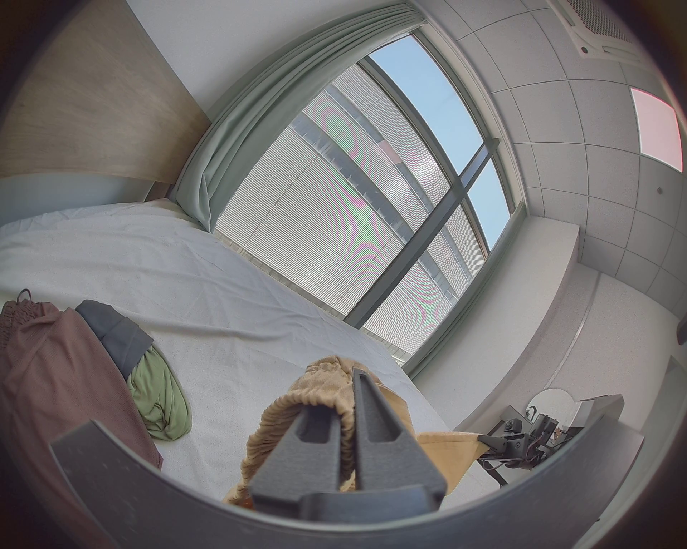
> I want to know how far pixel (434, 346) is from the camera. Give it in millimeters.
1860 millimeters
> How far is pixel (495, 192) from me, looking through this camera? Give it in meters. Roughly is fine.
1.74 meters
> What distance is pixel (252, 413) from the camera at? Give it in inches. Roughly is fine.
12 inches
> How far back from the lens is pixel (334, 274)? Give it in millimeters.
1402 millimeters
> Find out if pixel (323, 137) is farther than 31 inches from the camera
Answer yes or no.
yes
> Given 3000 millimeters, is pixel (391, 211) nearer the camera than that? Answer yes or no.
yes
